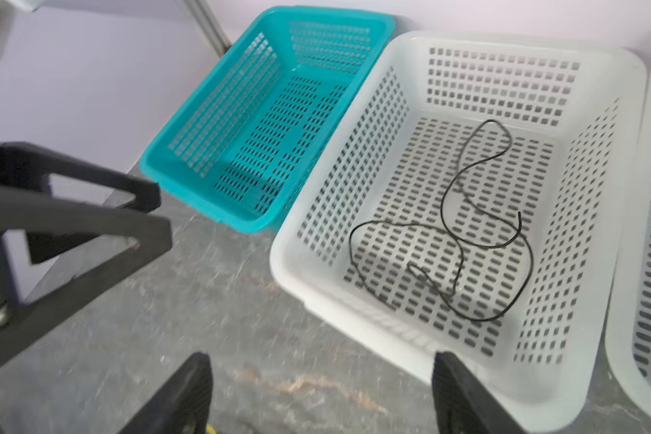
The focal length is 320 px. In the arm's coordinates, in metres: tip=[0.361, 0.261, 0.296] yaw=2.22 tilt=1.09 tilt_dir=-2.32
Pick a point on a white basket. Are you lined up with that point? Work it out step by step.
White basket: pixel (561, 91)
Spot straight below the gripper: (406, 403)
Error right in the picture ~ 0.220 m
Error up in the picture ~ 0.277 m
Picture right, in the arm's axes = (cos(yaw), sin(yaw)) = (cos(2.22), sin(2.22)) = (-0.605, 0.797)
Picture up, in the arm's axes = (-sin(yaw), cos(yaw)) = (-0.797, -0.605)
Move = error right * picture right + error up * picture up = 0.220 * (-0.605, 0.797) + 0.277 * (-0.797, -0.605) = (-0.354, 0.008) m
Goal = tip + move = (0.361, 0.261) + (-0.354, 0.008) = (0.007, 0.269) m
Length of the move = sqrt((-0.354)**2 + 0.008**2) = 0.354 m
Lined up (within 0.02 m)? 0.354 >= 0.02, so no
